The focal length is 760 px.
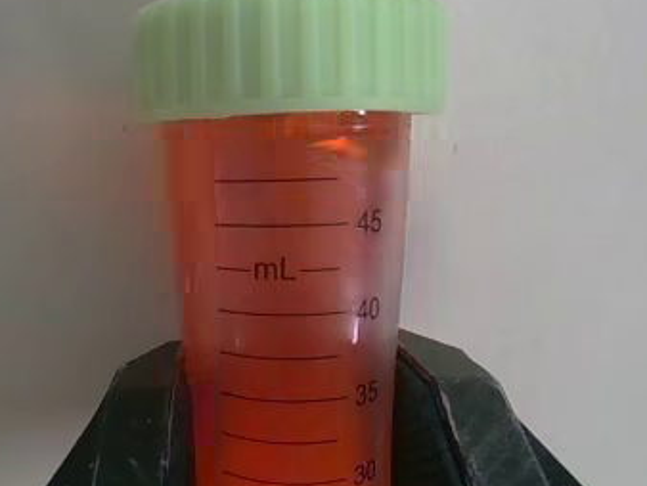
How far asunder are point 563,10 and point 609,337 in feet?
0.162

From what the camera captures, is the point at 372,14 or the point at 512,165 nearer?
the point at 372,14

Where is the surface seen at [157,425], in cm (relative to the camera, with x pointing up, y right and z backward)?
(-1.8, -1.7, -7.4)

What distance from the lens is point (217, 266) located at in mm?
80

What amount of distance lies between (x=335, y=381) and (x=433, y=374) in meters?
0.011

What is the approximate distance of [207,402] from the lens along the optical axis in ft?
0.276

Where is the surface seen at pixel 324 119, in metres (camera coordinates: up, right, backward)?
(0.012, 0.000, -0.076)

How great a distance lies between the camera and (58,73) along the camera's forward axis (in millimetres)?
89

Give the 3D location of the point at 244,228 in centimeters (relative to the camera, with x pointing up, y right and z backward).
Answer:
(0.1, -0.8, -7.8)

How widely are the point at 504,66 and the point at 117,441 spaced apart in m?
0.074

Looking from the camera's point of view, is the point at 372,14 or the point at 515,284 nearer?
the point at 372,14

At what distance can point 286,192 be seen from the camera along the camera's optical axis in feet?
0.251

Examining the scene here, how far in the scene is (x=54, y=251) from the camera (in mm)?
91

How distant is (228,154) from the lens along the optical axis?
0.077 m

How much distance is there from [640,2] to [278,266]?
0.072 m

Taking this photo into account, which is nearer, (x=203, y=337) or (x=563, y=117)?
(x=203, y=337)

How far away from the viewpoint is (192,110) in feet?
0.246

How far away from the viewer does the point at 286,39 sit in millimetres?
72

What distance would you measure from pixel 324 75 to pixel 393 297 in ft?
0.086

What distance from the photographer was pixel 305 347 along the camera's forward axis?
79 mm
